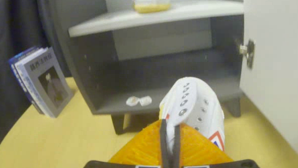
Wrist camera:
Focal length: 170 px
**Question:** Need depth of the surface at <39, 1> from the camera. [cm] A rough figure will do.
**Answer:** 61 cm

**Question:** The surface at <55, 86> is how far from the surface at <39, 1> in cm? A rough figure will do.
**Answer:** 52 cm

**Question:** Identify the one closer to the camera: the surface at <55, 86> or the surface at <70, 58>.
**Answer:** The surface at <70, 58>

